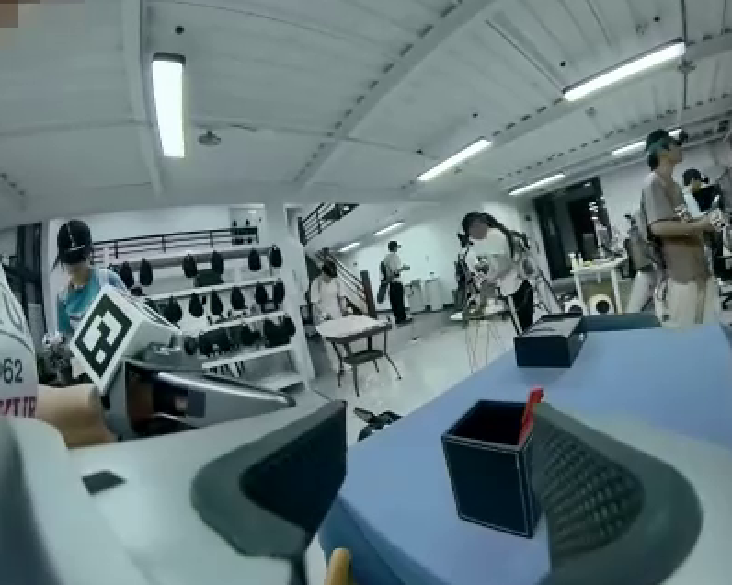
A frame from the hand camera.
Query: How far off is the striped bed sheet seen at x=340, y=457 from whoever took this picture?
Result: I can't spot any striped bed sheet.
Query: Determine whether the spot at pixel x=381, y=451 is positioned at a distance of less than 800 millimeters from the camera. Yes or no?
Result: yes
